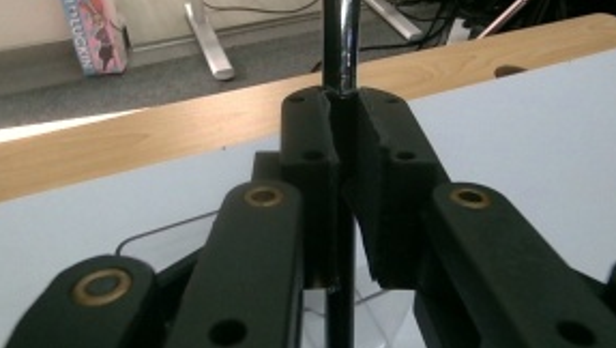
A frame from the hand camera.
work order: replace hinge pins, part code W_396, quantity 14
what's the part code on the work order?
the part code is W_396.
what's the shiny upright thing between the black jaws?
it's a shiny metal rod or pole.
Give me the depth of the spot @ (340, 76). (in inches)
4.3 inches
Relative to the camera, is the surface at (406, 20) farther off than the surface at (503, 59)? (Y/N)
Y
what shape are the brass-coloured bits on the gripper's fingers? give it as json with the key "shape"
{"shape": "ring"}
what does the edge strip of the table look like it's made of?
it looks like it's made of light wood.
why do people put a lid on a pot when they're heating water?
a lid keeps the heat in, so the water boils faster.
